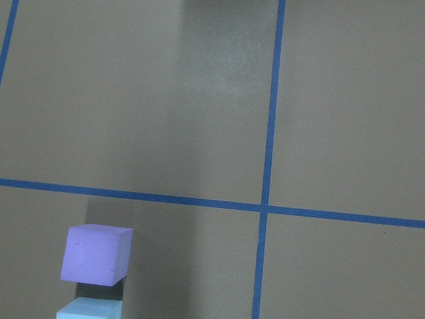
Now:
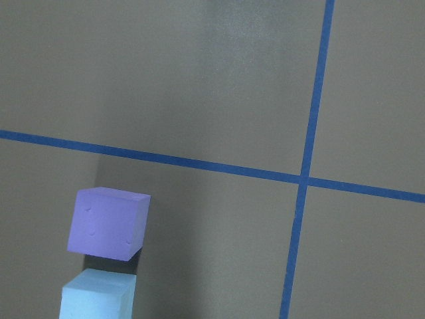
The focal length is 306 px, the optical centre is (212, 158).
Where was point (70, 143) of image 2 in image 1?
[64, 187]
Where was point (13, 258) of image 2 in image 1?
[14, 291]
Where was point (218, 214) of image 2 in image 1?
[192, 242]
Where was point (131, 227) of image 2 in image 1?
[114, 256]
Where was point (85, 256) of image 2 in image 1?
[77, 285]
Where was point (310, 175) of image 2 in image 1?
[269, 204]
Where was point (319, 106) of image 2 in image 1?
[272, 145]
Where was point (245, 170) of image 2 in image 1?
[213, 202]
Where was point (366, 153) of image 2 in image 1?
[316, 183]
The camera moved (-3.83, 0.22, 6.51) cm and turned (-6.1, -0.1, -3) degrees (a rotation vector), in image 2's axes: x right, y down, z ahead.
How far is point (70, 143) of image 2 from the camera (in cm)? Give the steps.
Same point in image 1: (64, 187)
Lens distortion: small
Without the rotation = (64, 187) rotated by (6.1, 0.1, 3) degrees = (65, 147)
Disparity in x = 65 - 70 = -5 px, too small to triangulate
Estimated depth ≈ 36.4 cm
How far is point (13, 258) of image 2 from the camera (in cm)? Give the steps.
Same point in image 1: (14, 291)
Lens distortion: small
Without the rotation = (14, 291) rotated by (6.1, 0.1, 3) degrees = (17, 244)
Disparity in y = 244 - 258 = -14 px
Pixels from centre = 244 - 158 = 86 px
Depth = (focal length * move down - pixels from centre * move ahead) / disparity = (306 * 0.22 - 86 * 6.51) / (-14) = (67.32 - 559.86) / (-14) = -492.54 / (-14) = 35.2 cm
